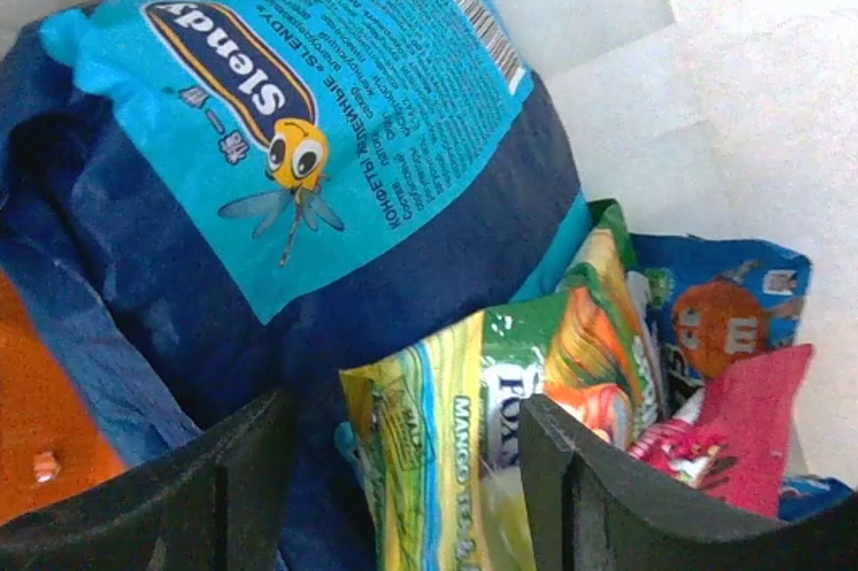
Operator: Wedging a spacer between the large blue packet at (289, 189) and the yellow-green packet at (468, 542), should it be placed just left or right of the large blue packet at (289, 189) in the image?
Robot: right
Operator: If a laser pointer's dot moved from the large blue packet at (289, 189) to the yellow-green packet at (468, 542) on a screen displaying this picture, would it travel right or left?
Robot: right
